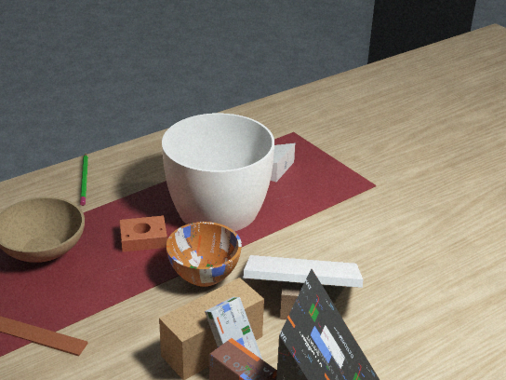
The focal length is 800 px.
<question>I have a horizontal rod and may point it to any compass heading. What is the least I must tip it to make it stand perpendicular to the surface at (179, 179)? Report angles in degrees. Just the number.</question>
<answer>3</answer>
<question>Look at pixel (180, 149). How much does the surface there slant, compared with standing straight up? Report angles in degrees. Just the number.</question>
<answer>6</answer>
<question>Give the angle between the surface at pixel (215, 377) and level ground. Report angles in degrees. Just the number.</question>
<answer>90</answer>
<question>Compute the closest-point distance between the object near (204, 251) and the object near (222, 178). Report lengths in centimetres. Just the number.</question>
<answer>3</answer>
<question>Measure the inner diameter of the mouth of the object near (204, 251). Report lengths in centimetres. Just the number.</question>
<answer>9</answer>
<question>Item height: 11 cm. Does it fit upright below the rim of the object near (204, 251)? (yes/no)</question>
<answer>no</answer>
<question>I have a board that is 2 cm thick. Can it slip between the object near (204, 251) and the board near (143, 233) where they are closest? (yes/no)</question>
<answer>yes</answer>
